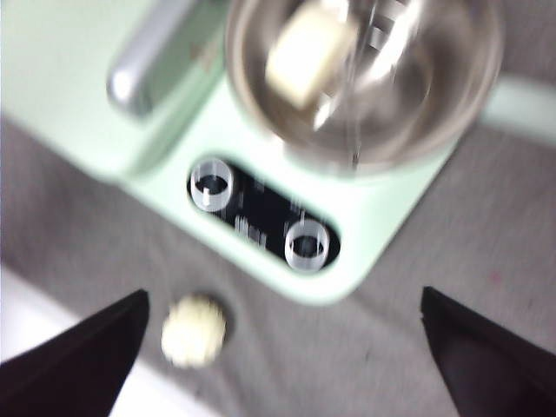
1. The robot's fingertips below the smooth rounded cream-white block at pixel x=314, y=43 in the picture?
Yes.
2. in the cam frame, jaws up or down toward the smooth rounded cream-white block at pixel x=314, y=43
Up.
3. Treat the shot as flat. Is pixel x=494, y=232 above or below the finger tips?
Above.
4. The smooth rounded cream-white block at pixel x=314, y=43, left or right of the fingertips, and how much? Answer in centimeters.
1.7 centimetres to the right.
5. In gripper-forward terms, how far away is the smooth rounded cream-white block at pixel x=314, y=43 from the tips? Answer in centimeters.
15.0 centimetres.
